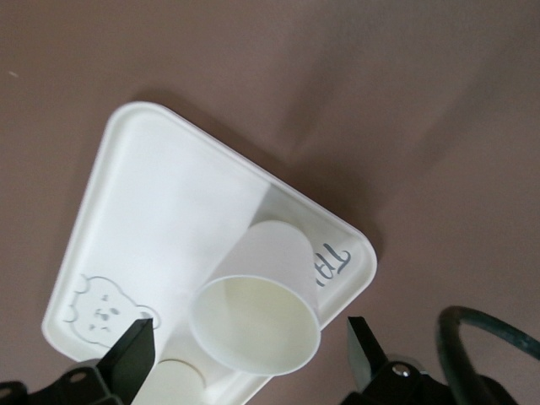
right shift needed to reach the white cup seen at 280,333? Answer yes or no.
yes
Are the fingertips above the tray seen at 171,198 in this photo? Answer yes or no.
no
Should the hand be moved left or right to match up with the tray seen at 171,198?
left
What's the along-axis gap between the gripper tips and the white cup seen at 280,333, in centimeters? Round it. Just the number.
3
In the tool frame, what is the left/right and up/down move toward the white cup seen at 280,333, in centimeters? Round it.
2 to the right / 2 down
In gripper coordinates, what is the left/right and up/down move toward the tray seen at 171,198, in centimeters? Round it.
7 to the left / 5 up
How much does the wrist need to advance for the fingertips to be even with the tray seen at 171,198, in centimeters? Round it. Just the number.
10
